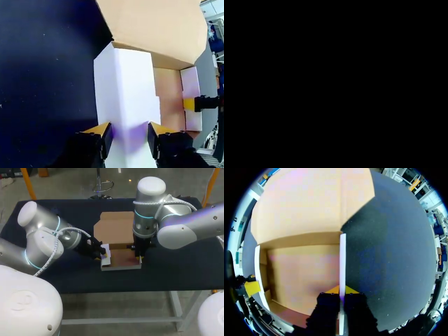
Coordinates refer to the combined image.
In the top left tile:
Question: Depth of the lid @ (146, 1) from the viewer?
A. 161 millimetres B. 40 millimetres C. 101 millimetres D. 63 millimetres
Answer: C

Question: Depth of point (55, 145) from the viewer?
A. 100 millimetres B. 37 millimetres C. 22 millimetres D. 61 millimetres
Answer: A

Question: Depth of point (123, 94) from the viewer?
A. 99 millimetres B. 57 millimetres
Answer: A

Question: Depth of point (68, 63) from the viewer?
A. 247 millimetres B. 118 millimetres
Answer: B

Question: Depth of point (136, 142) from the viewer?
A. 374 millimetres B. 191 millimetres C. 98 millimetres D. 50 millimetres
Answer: C

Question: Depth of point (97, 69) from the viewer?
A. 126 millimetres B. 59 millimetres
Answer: A

